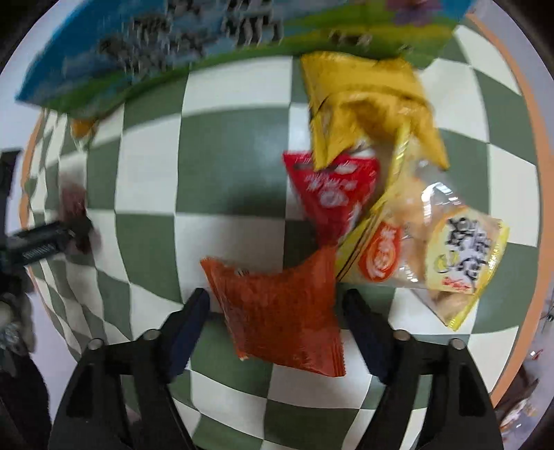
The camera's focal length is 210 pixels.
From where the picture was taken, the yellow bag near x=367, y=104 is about 8.4 centimetres away.
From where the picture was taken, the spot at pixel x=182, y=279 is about 15.2 centimetres away.
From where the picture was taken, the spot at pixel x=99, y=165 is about 15.7 centimetres away.
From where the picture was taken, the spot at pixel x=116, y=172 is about 15.3 centimetres away.
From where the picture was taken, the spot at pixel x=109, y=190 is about 15.7 centimetres away.
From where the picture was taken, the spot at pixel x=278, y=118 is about 12.1 centimetres away.
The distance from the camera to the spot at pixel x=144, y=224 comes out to 15.2 centimetres.
